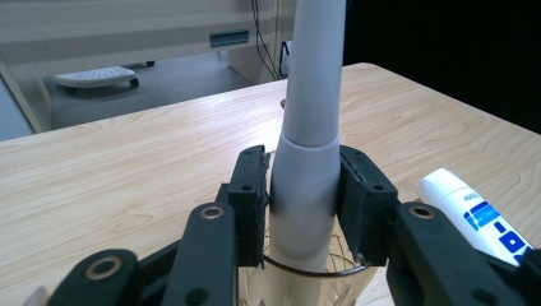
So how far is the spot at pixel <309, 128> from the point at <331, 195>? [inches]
about 1.0 in
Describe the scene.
A black gripper holds a smooth, pale upright object over a clear container with a dark golden rim on a light wood-grain table. A white tube with blue markings lies to the right. Behind the table are a grey floor, some cables and a dark area.
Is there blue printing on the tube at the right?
Yes, the tube at the right has blue printing on it.
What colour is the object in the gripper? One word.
White
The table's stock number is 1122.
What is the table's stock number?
The table's stock number is 1122.
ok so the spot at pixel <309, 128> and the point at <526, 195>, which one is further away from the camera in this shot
the point at <526, 195>
